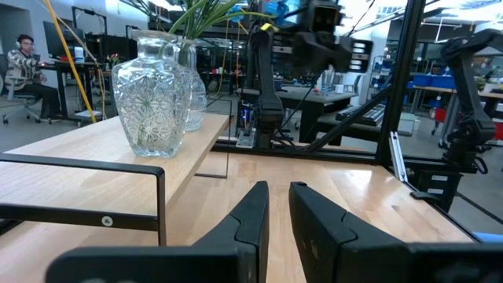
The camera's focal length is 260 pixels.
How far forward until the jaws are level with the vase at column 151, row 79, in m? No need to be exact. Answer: 0.15 m
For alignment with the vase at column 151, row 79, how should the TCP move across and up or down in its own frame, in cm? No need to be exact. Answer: Left 11 cm, up 3 cm
